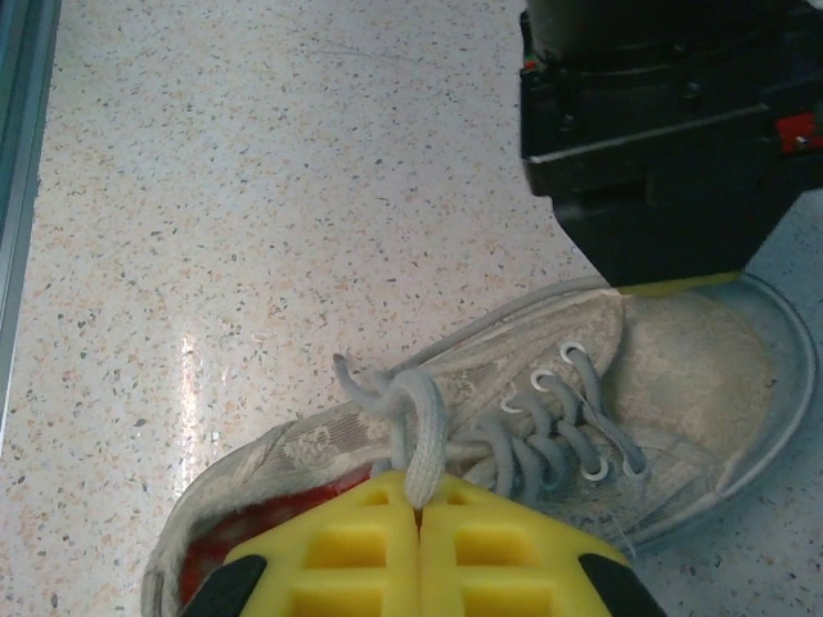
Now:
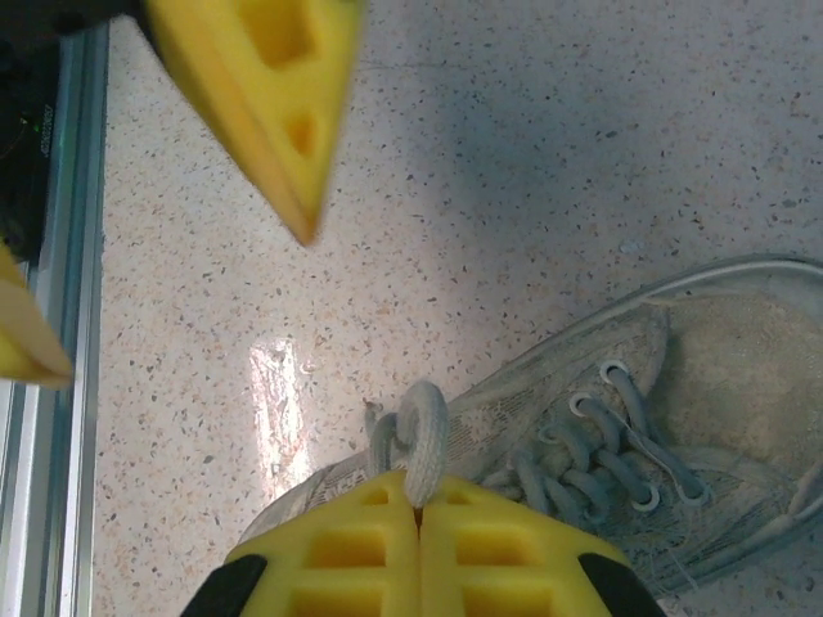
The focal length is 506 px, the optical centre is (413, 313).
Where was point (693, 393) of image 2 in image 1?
[635, 380]
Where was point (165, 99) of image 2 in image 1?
[124, 50]
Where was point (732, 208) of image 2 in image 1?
hidden
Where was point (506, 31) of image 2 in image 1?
[481, 39]
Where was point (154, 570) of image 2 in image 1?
[66, 538]
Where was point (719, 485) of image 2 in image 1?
[659, 462]
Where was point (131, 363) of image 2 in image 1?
[60, 316]
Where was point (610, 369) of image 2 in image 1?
[570, 349]
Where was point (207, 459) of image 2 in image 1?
[139, 422]
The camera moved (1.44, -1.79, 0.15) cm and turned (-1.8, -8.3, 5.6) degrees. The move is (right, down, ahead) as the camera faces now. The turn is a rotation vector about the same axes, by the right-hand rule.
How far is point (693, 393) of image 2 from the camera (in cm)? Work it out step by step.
Match in image 1: (635, 380)
Lens distortion: small
Corrected for the turn = (635, 380) rotated by (1.8, 8.3, -5.6) degrees = (733, 341)
Parallax in y = 341 − 393 = -52 px
Pixels from centre = 341 − 313 = 28 px
Depth = (focal length × move down − pixels from centre × move ahead) / parallax = (506 × (-1.79) − 28 × 0.15) / (-52) = (-905.74 − 4.2) / (-52) = -909.94 / (-52) = 17.5 cm
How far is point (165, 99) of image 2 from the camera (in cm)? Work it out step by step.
Match in image 1: (124, 50)
Lens distortion: small
Corrected for the turn = (124, 50) rotated by (1.8, 8.3, -5.6) degrees = (188, 74)
Parallax in y = 74 − 99 = -25 px
Pixels from centre = 74 − 313 = -239 px
Depth = (focal length × move down − pixels from centre × move ahead) / parallax = (506 × (-1.79) − (-239) × 0.15) / (-25) = (-905.74 − (-35.85)) / (-25) = -869.89 / (-25) = 34.8 cm
